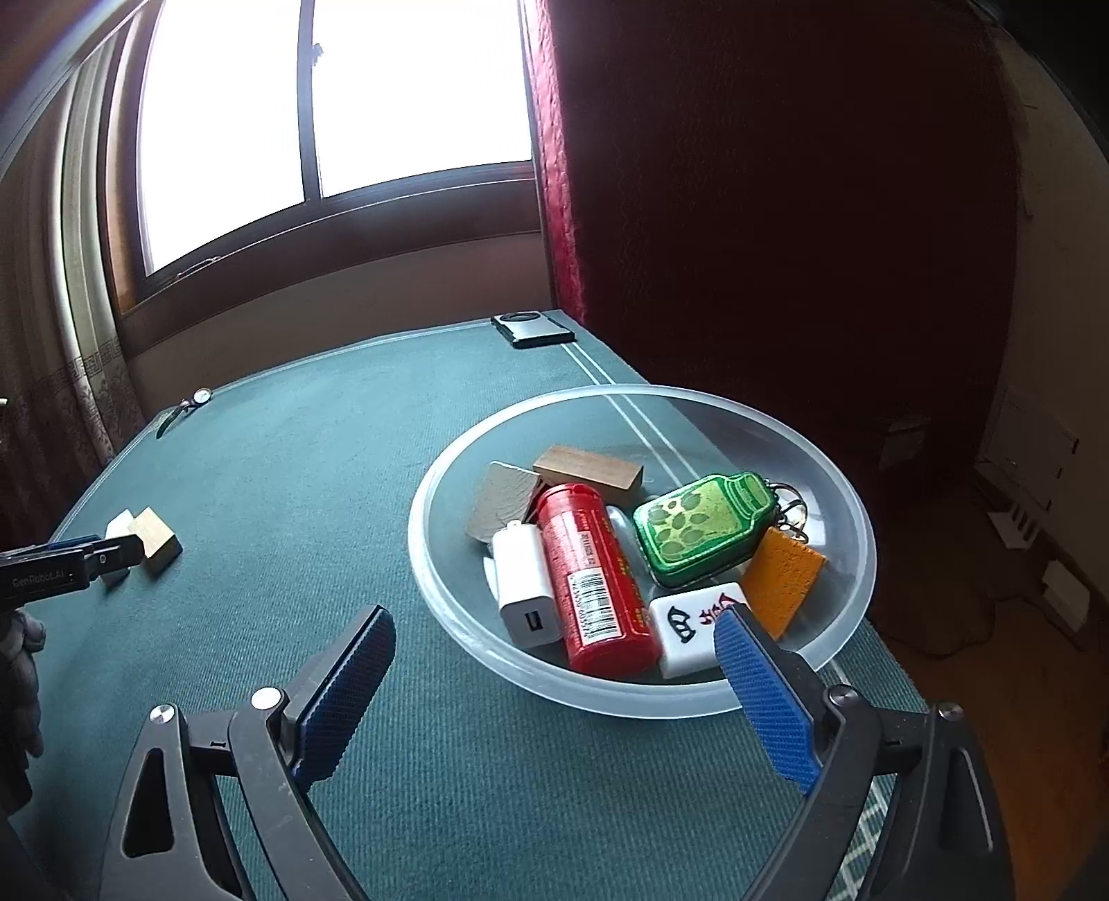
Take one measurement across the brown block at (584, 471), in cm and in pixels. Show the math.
Real size: about 6.3 cm
Endpoints: (537, 459), (640, 486)
Size in the image = sqrt((640 - 537)^2 + (486 - 459)^2) = 106 px
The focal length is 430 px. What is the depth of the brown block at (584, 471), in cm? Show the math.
Distance = focal length * real size / size in the image = 430 * 6.3 / 106 = 25.6 cm
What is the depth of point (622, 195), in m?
0.473
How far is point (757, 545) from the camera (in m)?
0.171
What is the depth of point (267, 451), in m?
0.329
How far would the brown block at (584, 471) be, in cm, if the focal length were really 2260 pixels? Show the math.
Distance = focal length * real size / size in the image = 2260 * 6.3 / 106 = 134.3 cm
